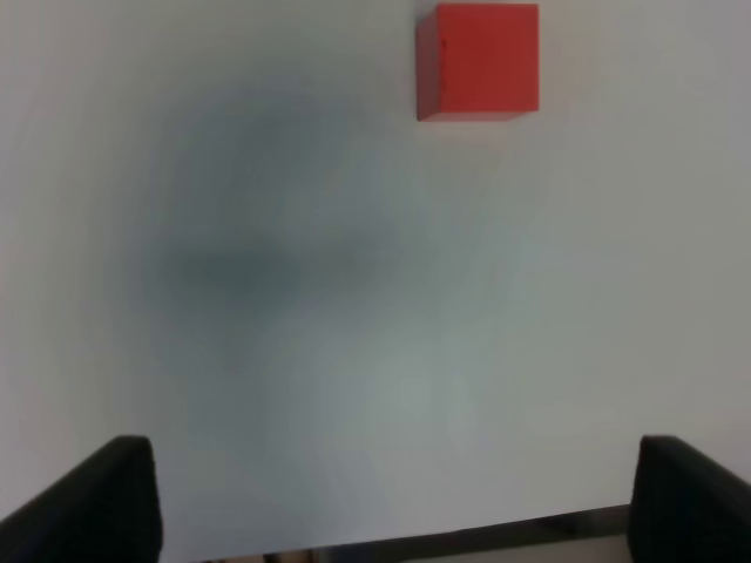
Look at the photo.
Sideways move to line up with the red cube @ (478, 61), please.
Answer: Approximately 3.6 cm to the right.
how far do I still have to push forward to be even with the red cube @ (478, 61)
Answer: About 19.4 cm, forward only.
